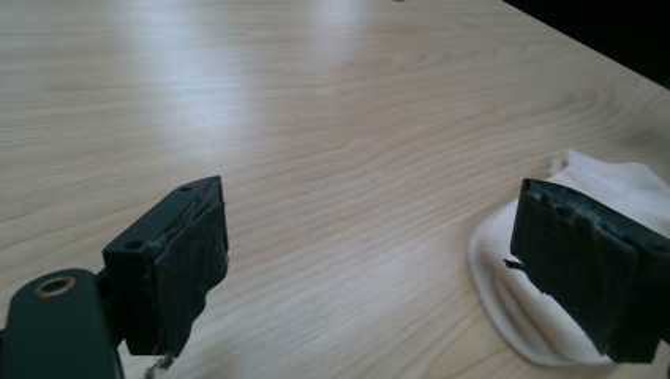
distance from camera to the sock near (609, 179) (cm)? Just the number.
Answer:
24.2
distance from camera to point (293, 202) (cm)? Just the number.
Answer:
17.6
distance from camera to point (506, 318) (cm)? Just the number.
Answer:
15.6
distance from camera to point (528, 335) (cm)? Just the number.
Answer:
15.1
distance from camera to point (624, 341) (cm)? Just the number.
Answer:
6.5
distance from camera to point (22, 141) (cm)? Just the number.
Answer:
16.5
